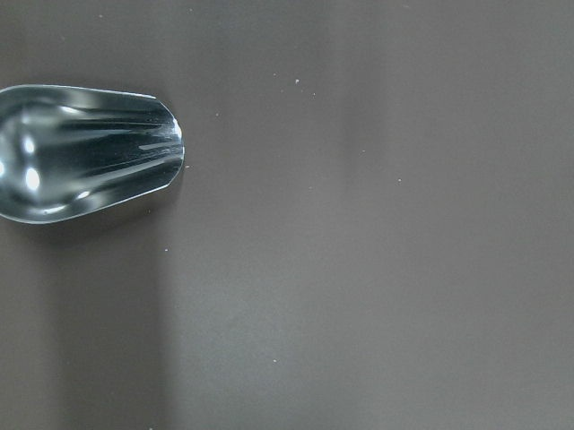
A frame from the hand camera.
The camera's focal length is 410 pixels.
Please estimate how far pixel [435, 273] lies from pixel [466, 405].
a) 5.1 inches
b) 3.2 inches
a
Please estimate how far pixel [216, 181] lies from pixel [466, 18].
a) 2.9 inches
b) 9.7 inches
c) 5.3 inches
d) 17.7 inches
b
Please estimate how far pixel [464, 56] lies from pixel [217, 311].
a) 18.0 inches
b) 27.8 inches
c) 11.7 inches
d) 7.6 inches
c
